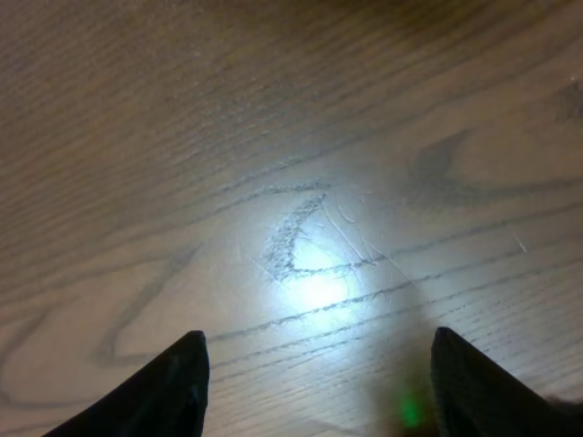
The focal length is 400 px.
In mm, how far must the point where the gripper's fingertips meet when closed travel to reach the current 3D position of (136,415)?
45

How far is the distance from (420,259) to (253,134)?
11.5 cm

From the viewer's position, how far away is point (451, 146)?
0.639ft

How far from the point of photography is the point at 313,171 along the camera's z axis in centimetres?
20.8

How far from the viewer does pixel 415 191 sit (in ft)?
0.673

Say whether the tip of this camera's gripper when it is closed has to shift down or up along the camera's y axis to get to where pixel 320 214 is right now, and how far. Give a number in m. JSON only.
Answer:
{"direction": "up", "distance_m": 0.037}

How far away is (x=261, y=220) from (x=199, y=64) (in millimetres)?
85

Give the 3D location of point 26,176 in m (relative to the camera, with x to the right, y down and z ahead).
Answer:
(-0.146, -0.023, 0.226)

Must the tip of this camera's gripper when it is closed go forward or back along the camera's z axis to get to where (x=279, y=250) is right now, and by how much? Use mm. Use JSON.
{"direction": "forward", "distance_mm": 131}

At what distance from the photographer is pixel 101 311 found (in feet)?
0.833

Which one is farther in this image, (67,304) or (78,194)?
(67,304)

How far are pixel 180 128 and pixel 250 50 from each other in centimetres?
5.4

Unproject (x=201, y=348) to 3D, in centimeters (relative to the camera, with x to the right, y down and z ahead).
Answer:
(-2.0, 3.0, 9.1)

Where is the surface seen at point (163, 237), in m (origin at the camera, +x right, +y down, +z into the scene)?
(-0.073, 0.011, 0.231)

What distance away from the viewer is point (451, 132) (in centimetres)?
19.3

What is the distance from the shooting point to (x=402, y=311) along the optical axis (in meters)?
0.232

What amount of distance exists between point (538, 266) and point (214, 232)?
7.24 inches

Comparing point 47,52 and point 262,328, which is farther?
point 262,328

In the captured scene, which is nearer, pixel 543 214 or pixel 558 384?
pixel 543 214

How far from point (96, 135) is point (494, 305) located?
241 mm

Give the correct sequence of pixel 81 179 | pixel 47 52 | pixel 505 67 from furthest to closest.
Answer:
1. pixel 81 179
2. pixel 47 52
3. pixel 505 67

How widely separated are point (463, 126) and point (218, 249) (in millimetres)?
148

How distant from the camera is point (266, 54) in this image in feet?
0.622

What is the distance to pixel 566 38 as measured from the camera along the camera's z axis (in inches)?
6.77

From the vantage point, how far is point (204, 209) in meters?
0.222

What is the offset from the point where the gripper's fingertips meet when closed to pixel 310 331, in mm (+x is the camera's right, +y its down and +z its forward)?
(6, 36, 149)

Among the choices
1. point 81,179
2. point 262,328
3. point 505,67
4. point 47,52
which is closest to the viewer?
point 505,67
